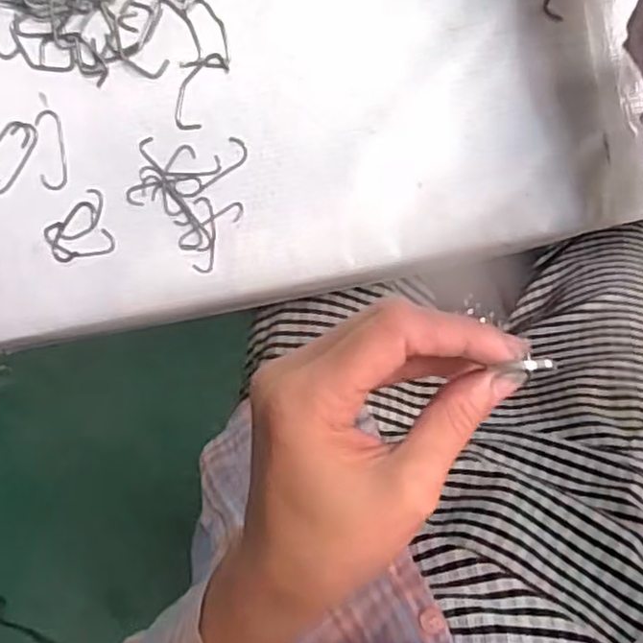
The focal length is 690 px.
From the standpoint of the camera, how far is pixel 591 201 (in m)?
0.36

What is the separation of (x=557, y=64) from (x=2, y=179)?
30.8cm

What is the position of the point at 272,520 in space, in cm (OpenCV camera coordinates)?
(-1.5, 6.2, 23.1)

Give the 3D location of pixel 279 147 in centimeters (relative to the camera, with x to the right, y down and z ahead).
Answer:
(-2.1, -9.7, 37.1)

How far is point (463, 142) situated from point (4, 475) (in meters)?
1.19

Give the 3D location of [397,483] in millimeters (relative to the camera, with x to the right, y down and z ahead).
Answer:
(26, 50, 227)

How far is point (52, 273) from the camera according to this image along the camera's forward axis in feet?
1.29

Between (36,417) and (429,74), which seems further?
(36,417)

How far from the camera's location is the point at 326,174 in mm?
371

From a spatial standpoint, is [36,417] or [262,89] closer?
[262,89]

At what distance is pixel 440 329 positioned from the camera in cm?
21.8

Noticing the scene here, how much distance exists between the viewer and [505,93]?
0.35m

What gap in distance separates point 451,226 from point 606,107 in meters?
0.10

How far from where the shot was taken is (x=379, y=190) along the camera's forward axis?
1.216 feet

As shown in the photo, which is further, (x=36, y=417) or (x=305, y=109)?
(x=36, y=417)

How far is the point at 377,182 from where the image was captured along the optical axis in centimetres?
37.0

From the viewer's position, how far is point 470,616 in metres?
0.33

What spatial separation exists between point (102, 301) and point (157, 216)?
0.186 ft

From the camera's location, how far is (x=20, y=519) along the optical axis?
1.31m

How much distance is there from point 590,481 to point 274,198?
0.26m

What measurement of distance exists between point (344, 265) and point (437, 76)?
0.12m
